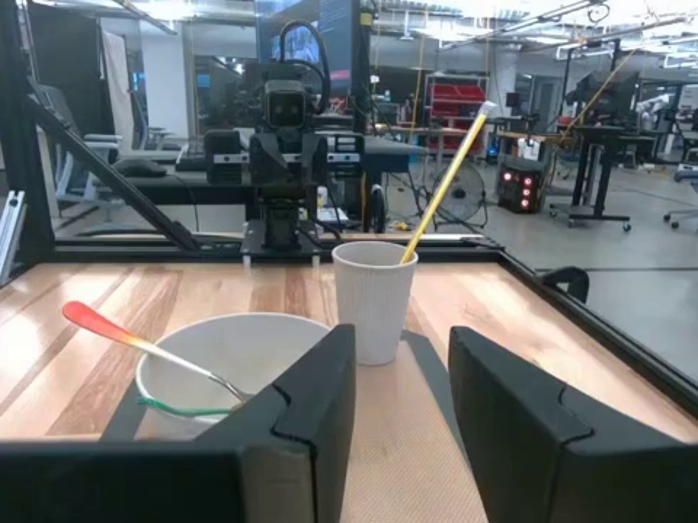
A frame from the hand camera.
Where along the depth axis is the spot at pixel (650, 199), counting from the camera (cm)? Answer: 571.3 cm from the camera.
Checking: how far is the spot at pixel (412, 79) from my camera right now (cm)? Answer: It's roughly 500.9 cm from the lens.
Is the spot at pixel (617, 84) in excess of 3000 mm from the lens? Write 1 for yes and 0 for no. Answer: 1
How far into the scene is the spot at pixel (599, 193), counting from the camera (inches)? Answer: That's 192.5 in.
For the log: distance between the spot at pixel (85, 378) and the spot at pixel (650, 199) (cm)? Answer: approx 666.2 cm
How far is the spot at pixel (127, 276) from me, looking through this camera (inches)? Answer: 26.8 in or so.
